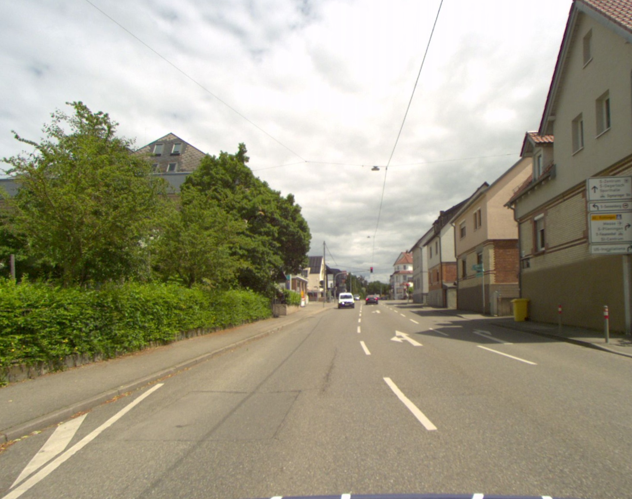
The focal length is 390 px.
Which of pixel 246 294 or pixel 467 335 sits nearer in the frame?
pixel 467 335

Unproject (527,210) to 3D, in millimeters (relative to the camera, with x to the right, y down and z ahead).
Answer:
(10062, -1793, 18172)

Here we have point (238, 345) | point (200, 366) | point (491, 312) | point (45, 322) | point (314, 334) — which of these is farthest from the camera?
point (491, 312)

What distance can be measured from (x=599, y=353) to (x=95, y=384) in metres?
11.1

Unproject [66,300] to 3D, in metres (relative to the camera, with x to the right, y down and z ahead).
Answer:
(-5.11, 1.10, 8.51)

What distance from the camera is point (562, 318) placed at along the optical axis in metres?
14.7

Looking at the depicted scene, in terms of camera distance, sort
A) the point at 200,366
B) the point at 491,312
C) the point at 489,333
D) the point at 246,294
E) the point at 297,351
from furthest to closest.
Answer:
the point at 491,312 → the point at 246,294 → the point at 489,333 → the point at 297,351 → the point at 200,366

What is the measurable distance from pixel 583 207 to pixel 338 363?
10787 mm

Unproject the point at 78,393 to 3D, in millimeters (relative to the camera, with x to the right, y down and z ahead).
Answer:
(-4003, 2465, 6744)

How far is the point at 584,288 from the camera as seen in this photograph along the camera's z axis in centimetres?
1318

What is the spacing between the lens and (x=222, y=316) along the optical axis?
55.3ft

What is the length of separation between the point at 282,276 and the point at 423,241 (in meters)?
32.1

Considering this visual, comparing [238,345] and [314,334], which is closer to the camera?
[238,345]

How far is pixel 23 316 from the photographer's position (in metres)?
7.42

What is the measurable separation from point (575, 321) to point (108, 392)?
14.9 m

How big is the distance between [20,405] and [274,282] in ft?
63.2

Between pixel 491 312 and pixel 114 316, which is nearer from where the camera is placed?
pixel 114 316

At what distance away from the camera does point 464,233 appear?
31196mm

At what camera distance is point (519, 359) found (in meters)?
8.38

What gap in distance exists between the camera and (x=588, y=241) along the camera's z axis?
1323 cm

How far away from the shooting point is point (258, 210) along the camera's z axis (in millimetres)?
22840

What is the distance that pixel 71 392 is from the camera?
6.81 m

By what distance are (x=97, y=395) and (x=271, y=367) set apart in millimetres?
3785
